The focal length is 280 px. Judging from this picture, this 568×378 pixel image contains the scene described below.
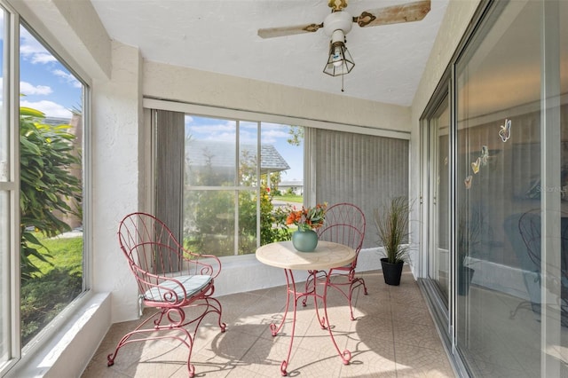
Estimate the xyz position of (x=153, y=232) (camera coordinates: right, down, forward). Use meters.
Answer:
(-1.38, 0.45, 2.92)

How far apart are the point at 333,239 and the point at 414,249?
3.96ft

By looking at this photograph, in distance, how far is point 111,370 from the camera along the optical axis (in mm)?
1872

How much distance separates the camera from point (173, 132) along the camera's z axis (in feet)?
9.91

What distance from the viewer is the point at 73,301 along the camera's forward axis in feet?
6.94

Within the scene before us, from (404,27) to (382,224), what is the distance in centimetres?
268

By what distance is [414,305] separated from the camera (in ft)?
9.48

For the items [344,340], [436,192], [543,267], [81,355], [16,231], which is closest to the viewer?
[543,267]

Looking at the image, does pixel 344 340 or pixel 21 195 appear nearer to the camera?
pixel 21 195

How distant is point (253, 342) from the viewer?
2.20 meters

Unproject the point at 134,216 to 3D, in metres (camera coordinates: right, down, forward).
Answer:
(-1.40, 0.26, 2.58)

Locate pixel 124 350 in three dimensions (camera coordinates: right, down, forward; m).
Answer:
(-1.21, 1.22, 2.10)

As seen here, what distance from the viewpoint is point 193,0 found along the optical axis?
200 centimetres

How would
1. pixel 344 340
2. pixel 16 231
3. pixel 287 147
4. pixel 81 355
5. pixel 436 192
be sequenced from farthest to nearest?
1. pixel 287 147
2. pixel 436 192
3. pixel 344 340
4. pixel 81 355
5. pixel 16 231

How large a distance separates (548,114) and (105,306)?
10.1 ft

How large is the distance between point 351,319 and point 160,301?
1.68 m

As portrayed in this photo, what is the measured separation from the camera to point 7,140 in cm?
141

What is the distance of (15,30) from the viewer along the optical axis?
4.80 ft

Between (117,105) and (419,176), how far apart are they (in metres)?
3.62

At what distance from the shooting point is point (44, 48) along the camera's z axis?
1793 mm

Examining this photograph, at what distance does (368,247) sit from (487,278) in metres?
2.81

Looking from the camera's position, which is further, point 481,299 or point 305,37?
point 305,37

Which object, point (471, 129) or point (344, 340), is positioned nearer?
point (471, 129)
